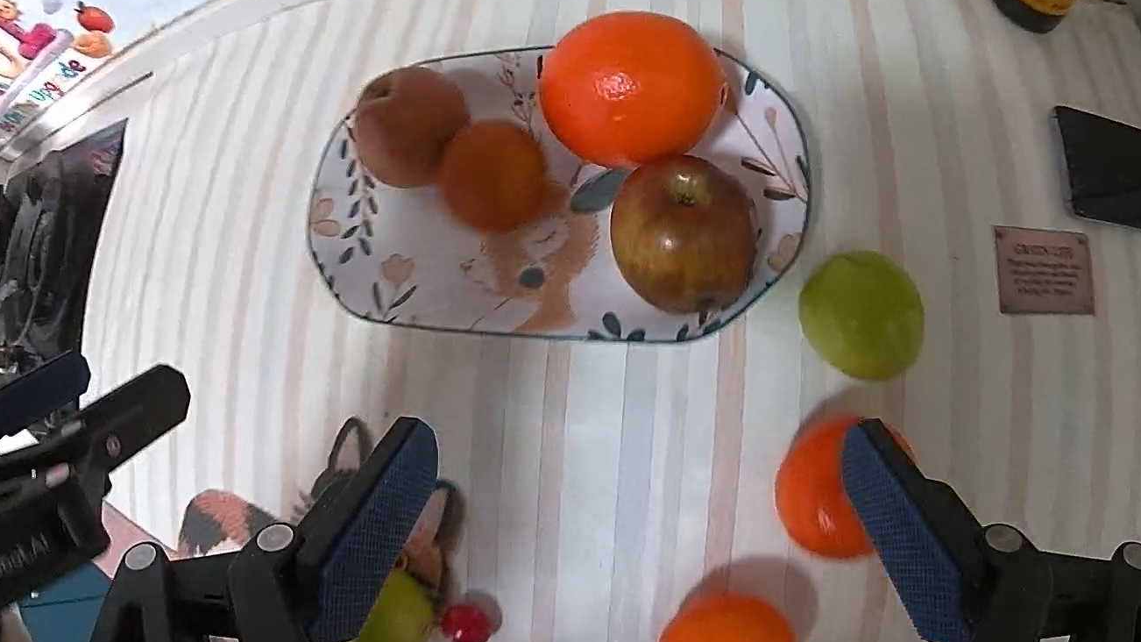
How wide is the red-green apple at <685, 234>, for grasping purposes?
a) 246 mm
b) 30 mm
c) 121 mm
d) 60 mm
d
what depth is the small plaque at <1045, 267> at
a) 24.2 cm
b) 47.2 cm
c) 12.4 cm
a
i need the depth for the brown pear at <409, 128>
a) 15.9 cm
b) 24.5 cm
b
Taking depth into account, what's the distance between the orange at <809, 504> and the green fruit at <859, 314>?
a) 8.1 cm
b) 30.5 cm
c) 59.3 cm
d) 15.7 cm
a
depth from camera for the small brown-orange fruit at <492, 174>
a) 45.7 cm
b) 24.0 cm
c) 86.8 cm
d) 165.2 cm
b
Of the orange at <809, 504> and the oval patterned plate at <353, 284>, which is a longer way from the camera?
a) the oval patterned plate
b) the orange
a
